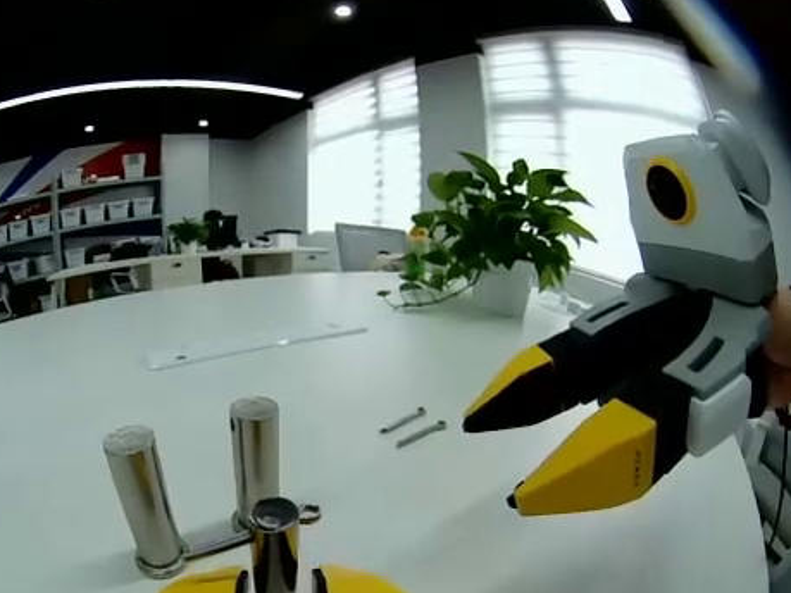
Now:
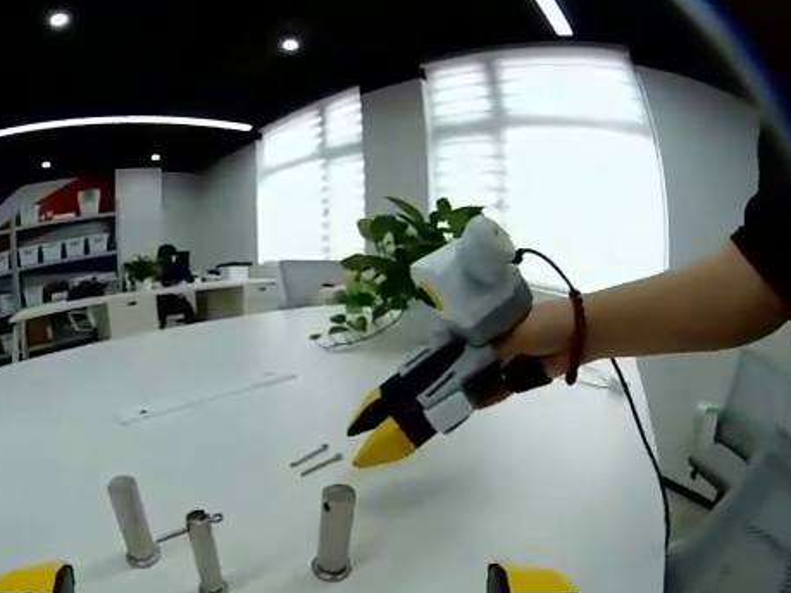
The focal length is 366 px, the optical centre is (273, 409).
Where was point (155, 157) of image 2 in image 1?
[203, 123]
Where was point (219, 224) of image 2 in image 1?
[268, 192]
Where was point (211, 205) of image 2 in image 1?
[259, 173]
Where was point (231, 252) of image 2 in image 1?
[280, 220]
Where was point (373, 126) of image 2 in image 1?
[429, 99]
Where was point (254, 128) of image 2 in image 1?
[305, 97]
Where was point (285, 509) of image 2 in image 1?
[382, 494]
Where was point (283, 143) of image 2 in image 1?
[335, 113]
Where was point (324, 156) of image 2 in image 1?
[378, 127]
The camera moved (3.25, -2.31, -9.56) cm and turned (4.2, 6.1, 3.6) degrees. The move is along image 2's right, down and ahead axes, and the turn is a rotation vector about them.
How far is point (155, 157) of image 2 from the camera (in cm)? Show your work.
Same point in image 1: (203, 123)
Lens distortion: too large to triangulate
Depth ≈ 444.7 cm
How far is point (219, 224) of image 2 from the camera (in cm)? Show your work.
Same point in image 1: (268, 192)
Lens distortion: too large to triangulate
Depth ≈ 496.8 cm
